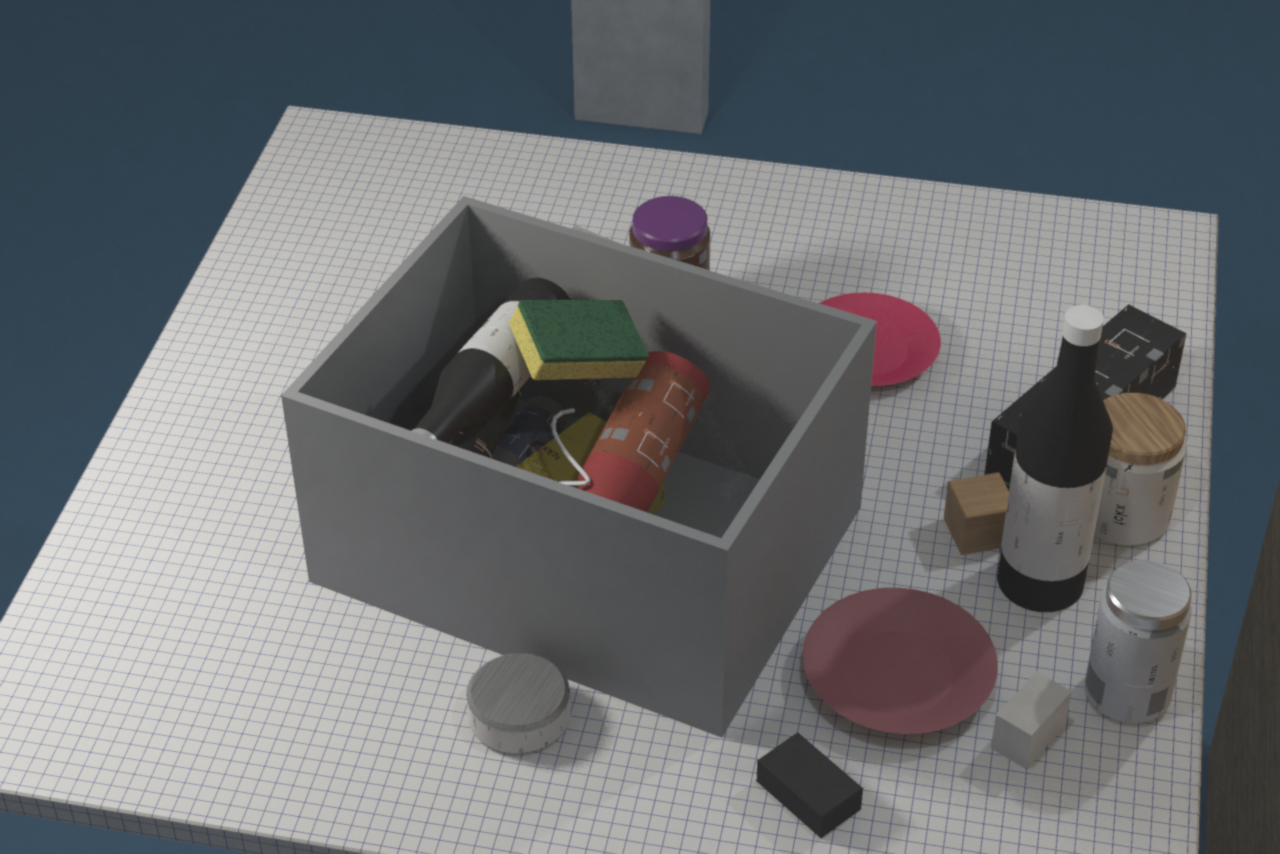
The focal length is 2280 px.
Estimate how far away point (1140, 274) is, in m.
2.31
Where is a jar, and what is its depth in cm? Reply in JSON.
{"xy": [1138, 641], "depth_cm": 180.6}
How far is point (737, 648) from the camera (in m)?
1.83
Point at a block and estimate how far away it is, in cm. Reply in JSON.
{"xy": [1030, 719], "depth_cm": 182.7}
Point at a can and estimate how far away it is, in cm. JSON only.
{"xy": [518, 703], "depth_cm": 185.2}
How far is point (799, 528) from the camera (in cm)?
189.2
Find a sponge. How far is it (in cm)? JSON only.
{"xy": [578, 339], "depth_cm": 194.2}
